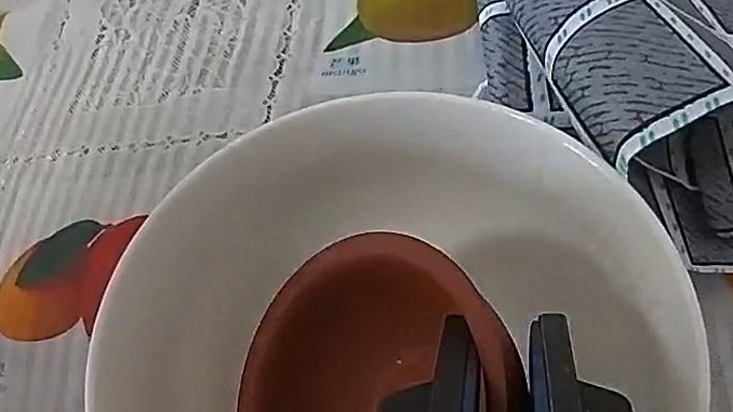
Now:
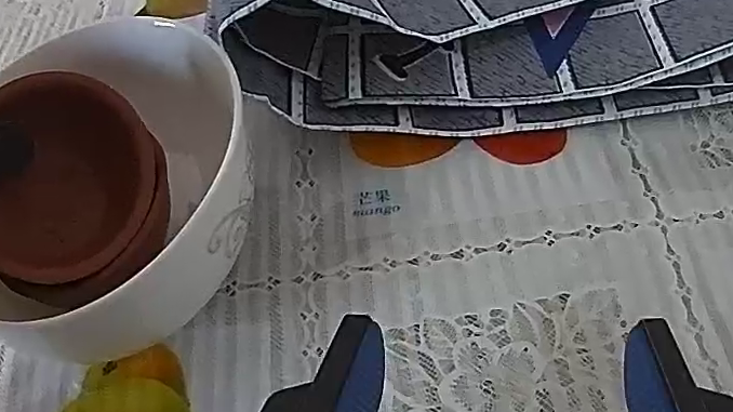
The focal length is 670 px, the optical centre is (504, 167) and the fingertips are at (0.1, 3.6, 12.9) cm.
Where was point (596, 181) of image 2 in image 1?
out of view
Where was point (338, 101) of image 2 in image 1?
out of view
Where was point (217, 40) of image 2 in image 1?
[594, 147]
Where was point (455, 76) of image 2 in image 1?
out of view
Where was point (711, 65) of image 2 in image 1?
out of view
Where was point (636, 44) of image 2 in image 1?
out of view
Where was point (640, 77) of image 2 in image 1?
out of view
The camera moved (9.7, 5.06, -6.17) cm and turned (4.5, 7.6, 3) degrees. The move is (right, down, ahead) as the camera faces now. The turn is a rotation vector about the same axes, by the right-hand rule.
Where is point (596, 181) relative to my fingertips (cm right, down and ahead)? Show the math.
Match in image 1: out of view, so can't triangulate
Depth ≈ 24.3 cm
Right of the camera = (x - centre x) * depth / focal length = (596 - 504) * 24.3 / 670 = 3.3 cm
Down from the camera = (y - centre y) * depth / focal length = (181 - 167) * 24.3 / 670 = 0.5 cm
Offset = (right, down, depth) - fingertips = (3.3, 0.5, 24.3) - (0.1, 3.6, 12.9) = (3.2, -3.1, 11.4) cm
Would closing now pinch that exact spot? no
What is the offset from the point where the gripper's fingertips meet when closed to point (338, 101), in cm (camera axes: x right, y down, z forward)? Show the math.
Match in image 1: out of view, so can't triangulate
Depth ≈ 23.3 cm
Right of the camera ≈ -5.9 cm
Down from the camera ≈ -2.4 cm
Offset = (right, down, depth) - fingertips = (-5.9, -2.4, 23.3) - (0.1, 3.6, 12.9) = (-6.0, -6.0, 10.4) cm
Would closing now pinch that exact spot? no
